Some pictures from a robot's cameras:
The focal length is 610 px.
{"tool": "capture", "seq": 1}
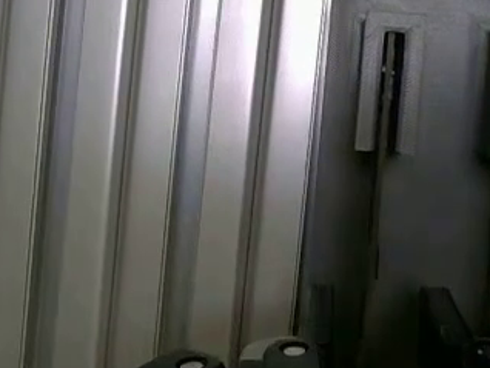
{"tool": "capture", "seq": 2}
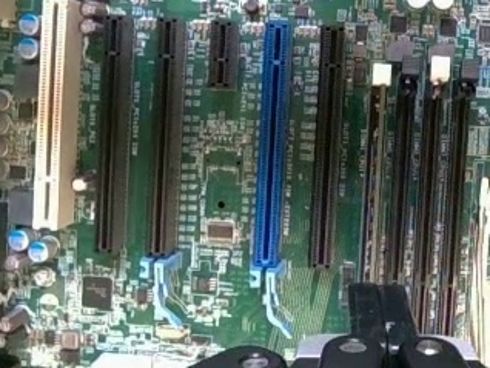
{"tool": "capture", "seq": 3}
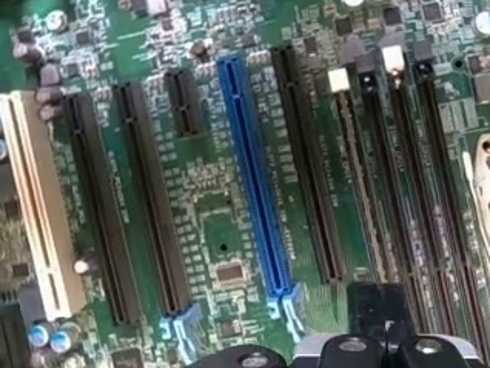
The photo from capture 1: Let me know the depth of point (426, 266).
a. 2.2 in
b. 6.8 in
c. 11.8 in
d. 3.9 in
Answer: b. 6.8 in
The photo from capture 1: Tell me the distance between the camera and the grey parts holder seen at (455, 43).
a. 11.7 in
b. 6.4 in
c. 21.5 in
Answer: b. 6.4 in
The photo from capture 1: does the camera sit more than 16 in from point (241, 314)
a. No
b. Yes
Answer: a. No
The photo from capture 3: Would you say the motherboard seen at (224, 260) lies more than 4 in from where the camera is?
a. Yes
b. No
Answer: a. Yes
